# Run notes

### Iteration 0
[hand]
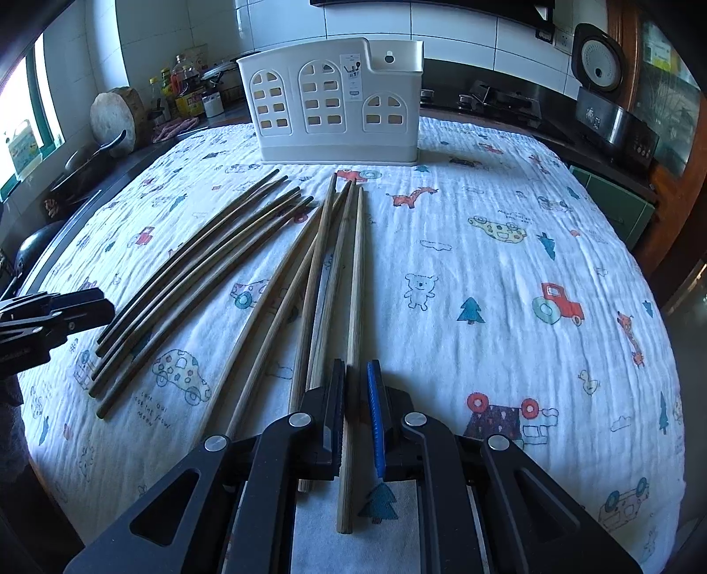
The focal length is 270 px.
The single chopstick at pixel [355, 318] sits 14.3 centimetres from the camera.

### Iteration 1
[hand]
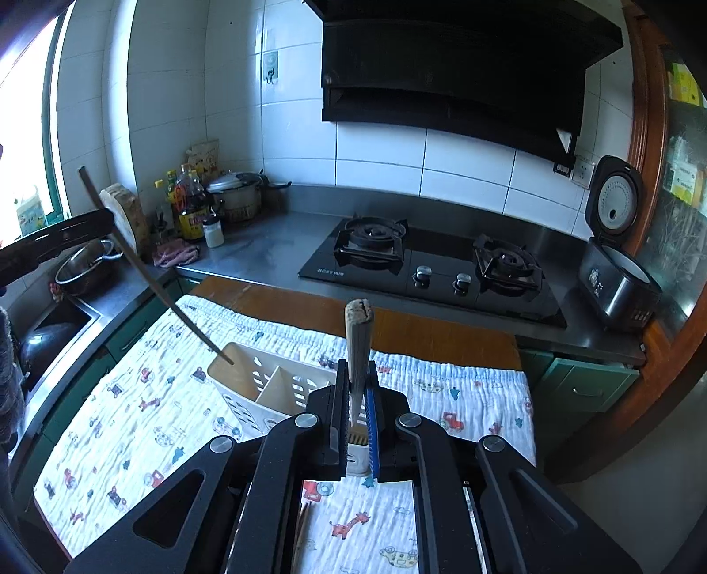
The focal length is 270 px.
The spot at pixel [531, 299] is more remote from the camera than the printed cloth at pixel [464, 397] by 25.7 centimetres.
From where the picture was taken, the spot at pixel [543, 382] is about 57.5 centimetres away.
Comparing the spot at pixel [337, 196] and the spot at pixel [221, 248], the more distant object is the spot at pixel [337, 196].
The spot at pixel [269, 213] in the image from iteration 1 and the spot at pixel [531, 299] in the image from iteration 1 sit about 103.3 centimetres from each other.
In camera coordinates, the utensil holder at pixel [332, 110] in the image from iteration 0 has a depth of 22.6 centimetres.
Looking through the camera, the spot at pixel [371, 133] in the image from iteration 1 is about 84.7 centimetres away.
